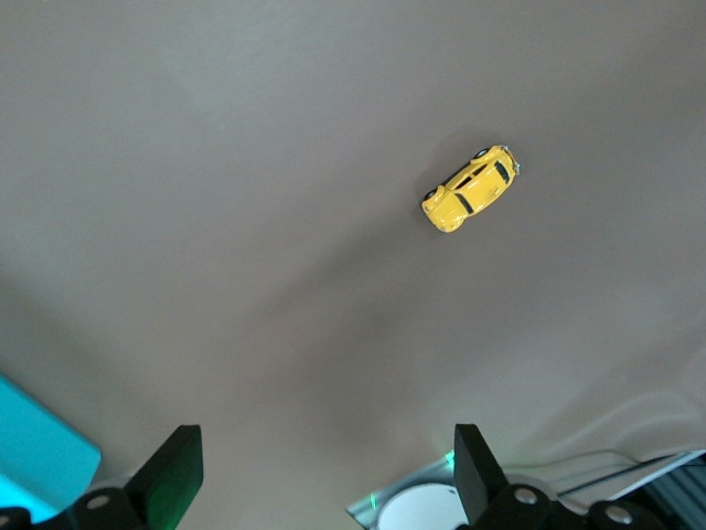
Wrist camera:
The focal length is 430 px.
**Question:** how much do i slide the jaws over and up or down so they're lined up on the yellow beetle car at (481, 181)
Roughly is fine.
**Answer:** Right by 14 centimetres / up by 13 centimetres

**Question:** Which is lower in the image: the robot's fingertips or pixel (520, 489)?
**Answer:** Pixel (520, 489)

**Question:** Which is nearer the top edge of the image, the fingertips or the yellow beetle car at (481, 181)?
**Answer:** The yellow beetle car at (481, 181)

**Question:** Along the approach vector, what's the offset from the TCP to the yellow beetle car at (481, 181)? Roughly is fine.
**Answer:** Around 29 centimetres

